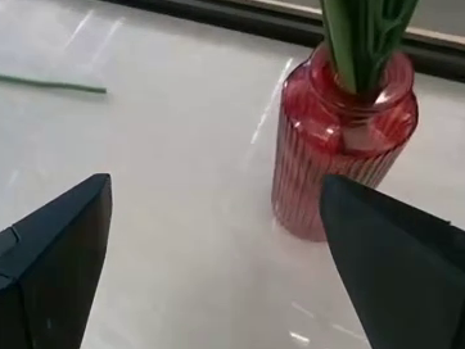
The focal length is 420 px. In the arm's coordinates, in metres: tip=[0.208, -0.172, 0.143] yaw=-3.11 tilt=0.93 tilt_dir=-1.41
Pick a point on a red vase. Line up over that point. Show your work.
Red vase: pixel (343, 141)
Where the gripper would land: (249, 296)
Offset right in the picture ~ 0.040 m
Offset up in the picture ~ 0.032 m
Picture right, in the arm's axes = (cos(yaw), sin(yaw)) = (cos(-3.11), sin(-3.11)) = (-1.000, -0.032)
Picture up, in the arm's axes = (-sin(yaw), cos(yaw)) = (0.032, -1.000)
Move = offset right * picture right + offset up * picture up = 0.040 * (-1.000, -0.032) + 0.032 * (0.032, -1.000) = (-0.039, -0.033) m
Target = tip + move = (0.208, -0.172) + (-0.039, -0.033) = (0.169, -0.205) m
Distance to move = sqrt((-0.039)**2 + (-0.033)**2) = 0.051 m
Lined up to begin with (within 0.02 m)? 0.051 >= 0.02, so no
